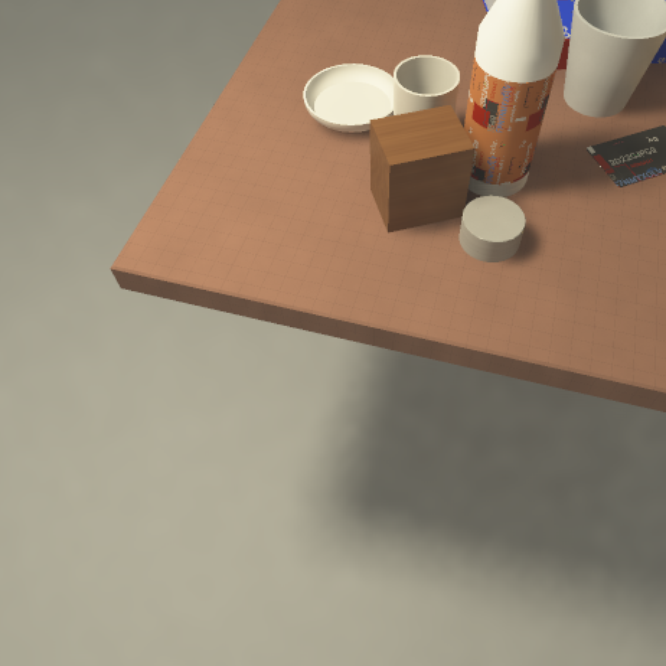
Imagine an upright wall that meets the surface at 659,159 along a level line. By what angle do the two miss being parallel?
Around 90 deg.
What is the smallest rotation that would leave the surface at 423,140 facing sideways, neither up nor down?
Around 90 deg.
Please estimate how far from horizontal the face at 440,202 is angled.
Around 90 deg.
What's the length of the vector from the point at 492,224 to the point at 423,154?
Around 0.077 m.
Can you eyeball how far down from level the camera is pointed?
Around 57 deg.
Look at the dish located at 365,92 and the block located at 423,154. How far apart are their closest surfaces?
Around 0.062 m.
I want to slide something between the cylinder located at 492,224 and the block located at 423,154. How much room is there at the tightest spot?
Around 0.007 m.
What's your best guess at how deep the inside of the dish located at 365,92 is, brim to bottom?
Around 0.014 m.
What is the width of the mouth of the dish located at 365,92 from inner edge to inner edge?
Around 0.087 m.
